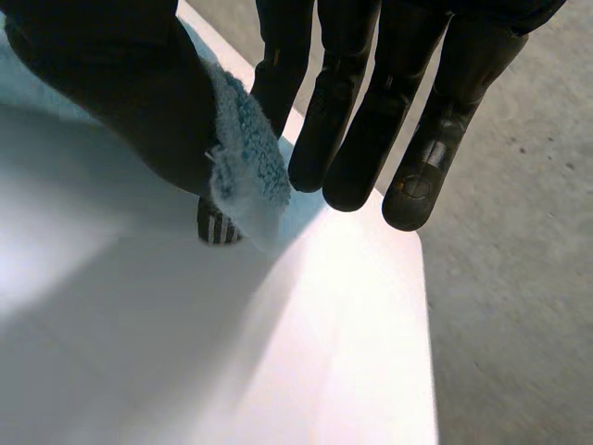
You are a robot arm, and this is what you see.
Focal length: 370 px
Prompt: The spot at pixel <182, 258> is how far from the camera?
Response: 9.4 in.

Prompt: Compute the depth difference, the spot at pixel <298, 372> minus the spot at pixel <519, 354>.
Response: -18.4 in.

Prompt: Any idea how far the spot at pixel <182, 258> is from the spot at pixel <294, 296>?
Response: 3.9 in.

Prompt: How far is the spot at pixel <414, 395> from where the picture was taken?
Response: 13.0 in.

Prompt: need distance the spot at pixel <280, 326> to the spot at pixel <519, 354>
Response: 26.4 in.

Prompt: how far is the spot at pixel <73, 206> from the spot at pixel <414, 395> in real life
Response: 12.4 in.

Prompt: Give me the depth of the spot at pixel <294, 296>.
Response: 11.6 in.

